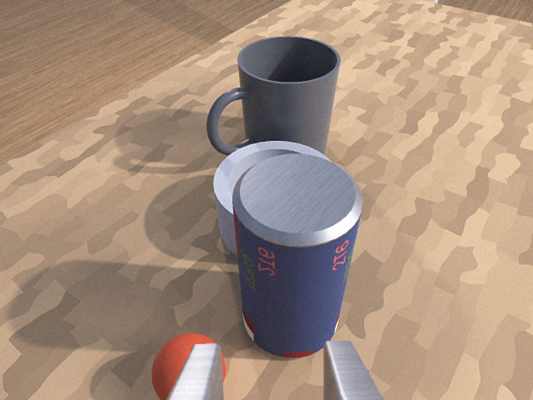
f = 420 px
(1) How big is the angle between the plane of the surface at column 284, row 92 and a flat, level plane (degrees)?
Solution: 88 degrees
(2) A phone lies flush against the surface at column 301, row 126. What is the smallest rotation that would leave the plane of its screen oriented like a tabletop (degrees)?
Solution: 88 degrees
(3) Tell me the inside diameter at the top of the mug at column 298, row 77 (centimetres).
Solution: 8.4 centimetres
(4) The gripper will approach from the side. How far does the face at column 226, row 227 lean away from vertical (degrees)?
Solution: 1 degree
